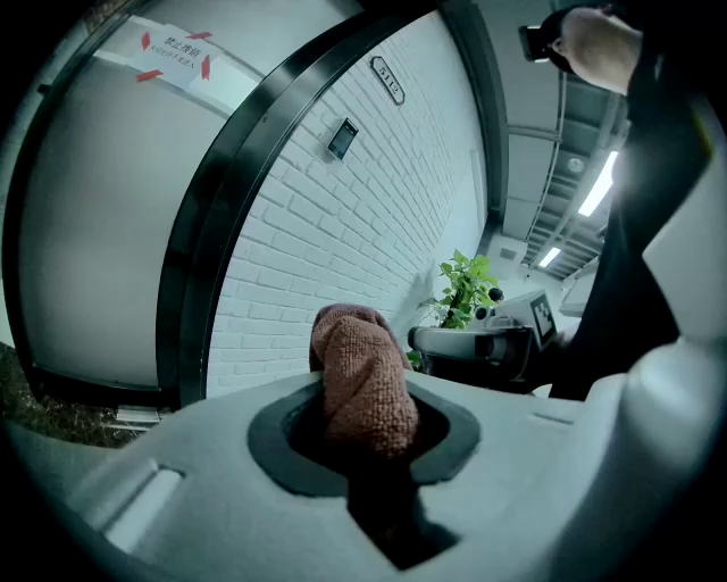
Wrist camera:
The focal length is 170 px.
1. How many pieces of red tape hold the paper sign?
Four
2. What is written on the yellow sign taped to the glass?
The sign is white, with Chinese writing.
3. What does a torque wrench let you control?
It lets you control how tightly a bolt or nut is turned.
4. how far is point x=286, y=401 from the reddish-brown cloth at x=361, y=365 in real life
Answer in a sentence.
It's about 1.5 inches.
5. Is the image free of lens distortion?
No, it has strong fisheye distortion.
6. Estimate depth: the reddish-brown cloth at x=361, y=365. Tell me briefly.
Around 3.0 inches.
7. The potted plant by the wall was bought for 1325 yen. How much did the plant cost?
The plant cost 1325 yen.
